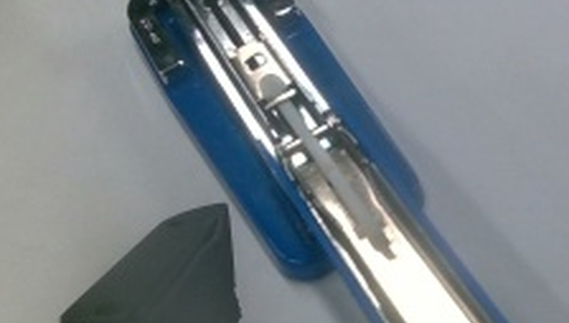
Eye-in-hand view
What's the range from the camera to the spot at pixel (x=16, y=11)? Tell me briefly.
The distance from the camera to the spot at pixel (x=16, y=11) is 10.0 in.
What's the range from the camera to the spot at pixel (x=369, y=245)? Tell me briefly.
The distance from the camera to the spot at pixel (x=369, y=245) is 5.0 in.
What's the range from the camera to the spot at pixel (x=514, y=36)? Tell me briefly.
The distance from the camera to the spot at pixel (x=514, y=36) is 7.3 in.
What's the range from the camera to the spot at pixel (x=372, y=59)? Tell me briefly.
The distance from the camera to the spot at pixel (x=372, y=59) is 7.7 in.
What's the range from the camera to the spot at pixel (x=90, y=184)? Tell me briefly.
The distance from the camera to the spot at pixel (x=90, y=184) is 7.8 in.
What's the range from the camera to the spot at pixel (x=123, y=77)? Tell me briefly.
The distance from the camera to the spot at pixel (x=123, y=77) is 8.6 in.
